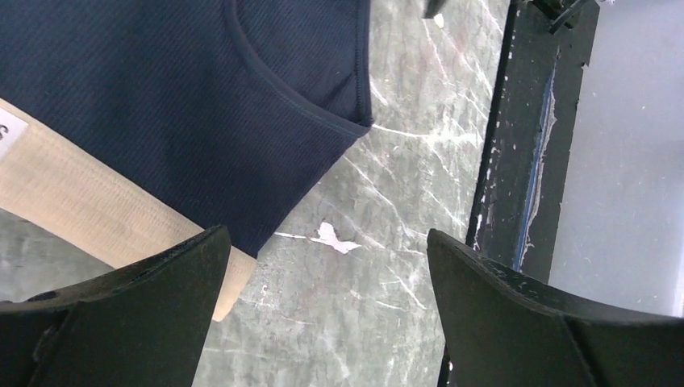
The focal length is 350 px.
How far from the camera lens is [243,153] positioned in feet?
0.592

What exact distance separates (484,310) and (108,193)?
160 mm

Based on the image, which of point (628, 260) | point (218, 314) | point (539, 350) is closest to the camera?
point (539, 350)

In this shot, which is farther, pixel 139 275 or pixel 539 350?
pixel 139 275

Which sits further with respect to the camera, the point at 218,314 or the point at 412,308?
the point at 412,308

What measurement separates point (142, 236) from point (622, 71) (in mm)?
505

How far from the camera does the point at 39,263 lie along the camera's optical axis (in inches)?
5.76

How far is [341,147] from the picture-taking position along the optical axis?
20.5cm

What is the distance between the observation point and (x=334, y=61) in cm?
20.7

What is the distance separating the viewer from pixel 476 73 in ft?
0.905

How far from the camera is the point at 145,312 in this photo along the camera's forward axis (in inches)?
3.41

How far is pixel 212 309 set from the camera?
132 millimetres

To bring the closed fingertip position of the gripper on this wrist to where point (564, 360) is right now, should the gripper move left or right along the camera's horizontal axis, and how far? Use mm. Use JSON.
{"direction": "right", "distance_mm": 44}

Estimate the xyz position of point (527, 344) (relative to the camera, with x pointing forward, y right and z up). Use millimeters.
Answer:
(70, 38, -30)

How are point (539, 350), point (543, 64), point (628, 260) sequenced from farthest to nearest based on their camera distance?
point (628, 260), point (543, 64), point (539, 350)

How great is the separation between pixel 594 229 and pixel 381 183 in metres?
0.299

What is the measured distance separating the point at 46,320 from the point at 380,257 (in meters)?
0.198

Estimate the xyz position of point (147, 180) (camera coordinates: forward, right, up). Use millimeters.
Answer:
(161, -90, 7)

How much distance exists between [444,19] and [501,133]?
0.346 feet

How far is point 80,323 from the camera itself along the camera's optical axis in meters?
0.065

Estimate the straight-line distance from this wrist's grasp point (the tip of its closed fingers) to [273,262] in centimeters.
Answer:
6.4

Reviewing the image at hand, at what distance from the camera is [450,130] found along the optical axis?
0.871ft

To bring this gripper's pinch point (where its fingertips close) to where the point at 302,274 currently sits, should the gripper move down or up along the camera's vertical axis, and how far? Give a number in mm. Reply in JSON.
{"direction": "down", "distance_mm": 30}

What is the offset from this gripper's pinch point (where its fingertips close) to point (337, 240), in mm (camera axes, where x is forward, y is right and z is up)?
(72, 4, -11)

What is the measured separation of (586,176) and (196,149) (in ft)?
1.273

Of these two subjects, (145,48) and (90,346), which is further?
(145,48)

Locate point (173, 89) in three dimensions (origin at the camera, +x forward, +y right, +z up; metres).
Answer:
(0.163, -0.079, 0.050)
